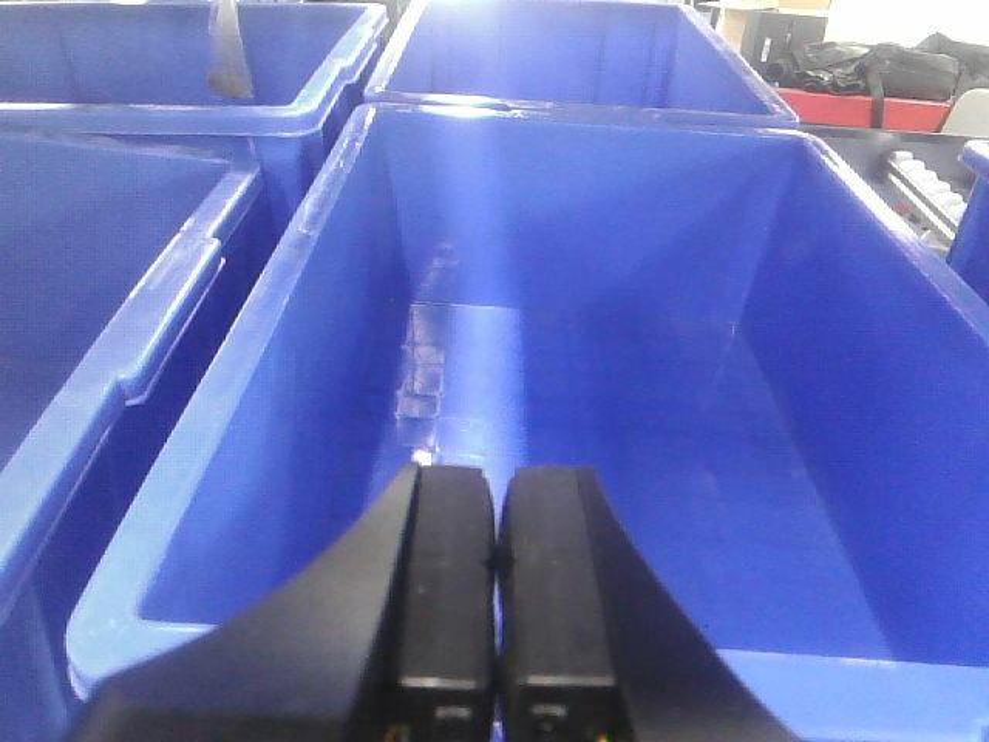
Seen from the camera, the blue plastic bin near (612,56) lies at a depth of 36 inches.
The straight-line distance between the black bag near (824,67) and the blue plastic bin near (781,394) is 59 inches.
